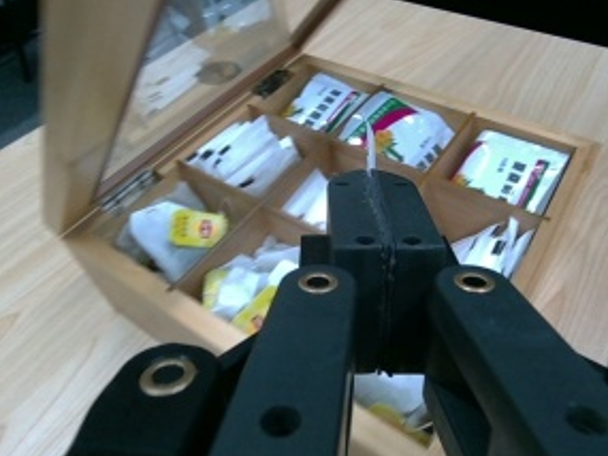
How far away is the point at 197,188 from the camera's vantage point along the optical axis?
0.30 metres

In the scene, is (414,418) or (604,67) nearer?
(414,418)

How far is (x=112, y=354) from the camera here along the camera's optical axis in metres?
0.29

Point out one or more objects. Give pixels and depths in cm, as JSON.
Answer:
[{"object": "tea bags", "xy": [510, 167], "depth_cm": 28.1}]

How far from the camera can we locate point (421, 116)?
31.5 cm

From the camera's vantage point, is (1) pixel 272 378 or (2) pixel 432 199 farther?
(2) pixel 432 199

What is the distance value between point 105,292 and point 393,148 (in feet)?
0.67

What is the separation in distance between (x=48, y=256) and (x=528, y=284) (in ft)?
1.08

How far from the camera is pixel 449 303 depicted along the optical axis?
0.07 metres

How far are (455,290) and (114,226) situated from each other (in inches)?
9.24

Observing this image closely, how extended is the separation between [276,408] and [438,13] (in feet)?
1.99

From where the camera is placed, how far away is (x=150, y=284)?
0.24 metres

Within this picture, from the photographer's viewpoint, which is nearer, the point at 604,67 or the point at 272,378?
the point at 272,378

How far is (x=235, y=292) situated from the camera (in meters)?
0.24

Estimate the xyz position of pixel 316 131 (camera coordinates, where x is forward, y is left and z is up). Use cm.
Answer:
(30.7, -0.9, 6.4)

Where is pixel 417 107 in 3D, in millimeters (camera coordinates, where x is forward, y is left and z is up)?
(323, -81, 86)

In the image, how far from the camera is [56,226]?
0.834ft

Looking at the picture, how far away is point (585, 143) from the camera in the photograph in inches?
10.69
